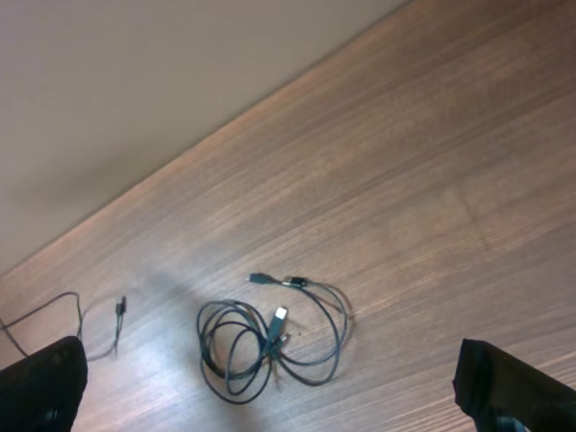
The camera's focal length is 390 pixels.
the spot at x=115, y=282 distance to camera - 67.8 cm.
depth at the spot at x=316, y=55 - 61.7 cm.
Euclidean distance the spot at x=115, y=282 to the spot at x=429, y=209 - 53.0 cm.
